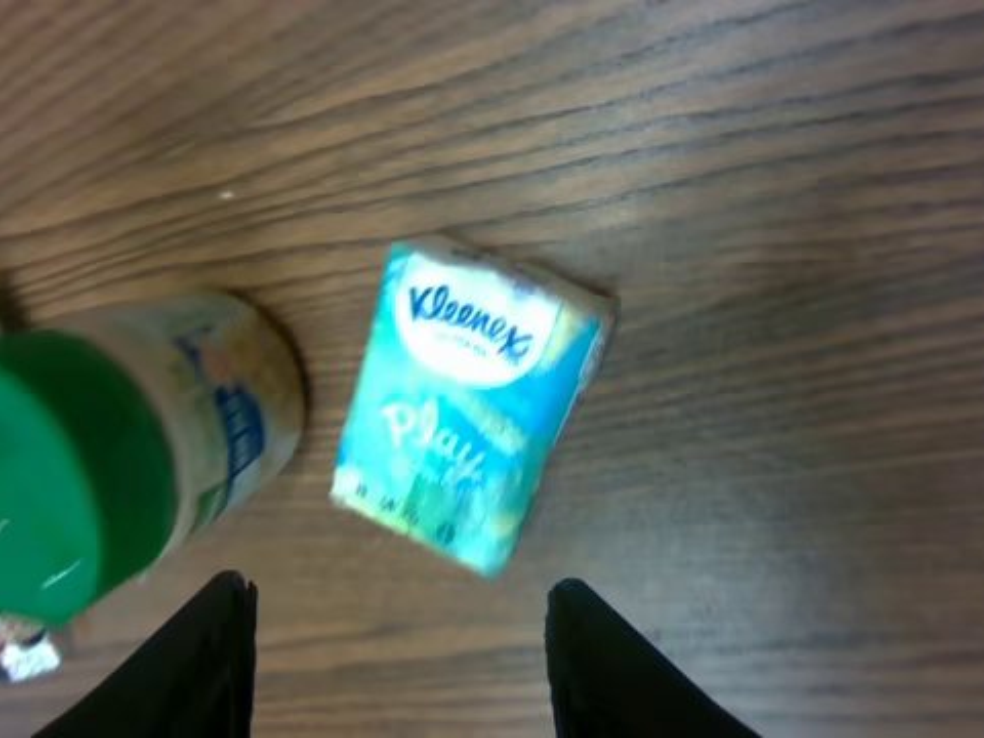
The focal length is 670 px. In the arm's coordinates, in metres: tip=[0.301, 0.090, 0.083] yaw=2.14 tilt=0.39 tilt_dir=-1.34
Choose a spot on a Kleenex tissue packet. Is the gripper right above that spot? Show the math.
Kleenex tissue packet: pixel (490, 331)
Going straight down, the gripper lands at: (520, 440)
Error right in the image ≈ -0.008 m
Error up in the image ≈ 0.024 m
Image right, in the arm's axes = (cos(yaw), sin(yaw)) = (cos(2.14), sin(2.14)) = (-0.539, 0.842)
Image up, in the arm's axes = (-sin(yaw), cos(yaw)) = (-0.842, -0.539)
Move = error right × image right + error up × image up = -0.008 × (-0.539, 0.842) + 0.024 × (-0.842, -0.539) = (-0.016, -0.020) m
New position = tip + move = (0.301, 0.090) + (-0.016, -0.020) = (0.285, 0.070) m
Length of the move = √((-0.016)² + (-0.020)²) = 0.026 m
Lined up (within 0.02 m)? 0.026 ≥ 0.02, so no
